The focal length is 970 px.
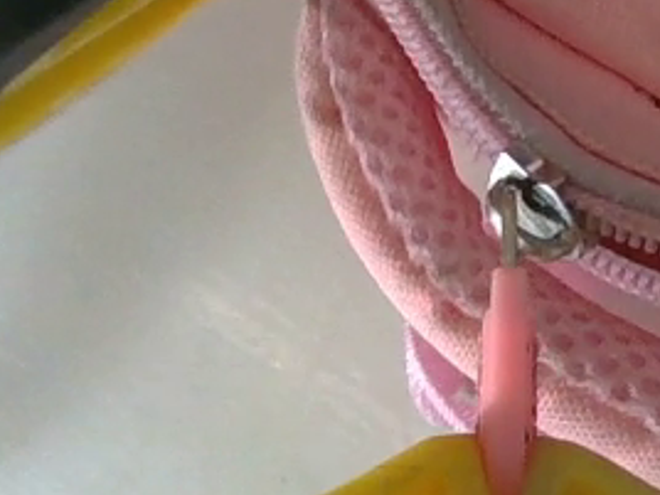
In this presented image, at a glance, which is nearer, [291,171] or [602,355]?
[602,355]

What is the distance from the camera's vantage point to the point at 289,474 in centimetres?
20.0

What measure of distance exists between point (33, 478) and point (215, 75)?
96mm

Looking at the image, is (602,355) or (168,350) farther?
(168,350)

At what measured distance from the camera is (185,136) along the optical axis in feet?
0.661

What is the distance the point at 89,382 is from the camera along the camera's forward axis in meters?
0.216

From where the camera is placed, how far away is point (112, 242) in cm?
21.1

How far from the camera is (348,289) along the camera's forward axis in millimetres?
191

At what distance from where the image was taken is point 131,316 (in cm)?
21.1

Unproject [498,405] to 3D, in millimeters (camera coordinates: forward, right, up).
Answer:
(91, 16, -15)

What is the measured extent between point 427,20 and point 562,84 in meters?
0.021

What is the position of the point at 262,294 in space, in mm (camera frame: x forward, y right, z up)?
(198, -13, -9)

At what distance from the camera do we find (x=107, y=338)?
21.3 centimetres

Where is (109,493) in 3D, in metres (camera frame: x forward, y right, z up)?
(0.217, -0.044, -0.050)

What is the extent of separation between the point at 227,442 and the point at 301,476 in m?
0.017

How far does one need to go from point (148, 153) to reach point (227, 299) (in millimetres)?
34

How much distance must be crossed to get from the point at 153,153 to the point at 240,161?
0.064 ft

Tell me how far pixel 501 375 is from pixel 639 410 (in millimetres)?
43

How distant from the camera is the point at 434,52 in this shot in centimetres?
13.3

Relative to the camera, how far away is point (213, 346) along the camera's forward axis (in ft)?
0.669
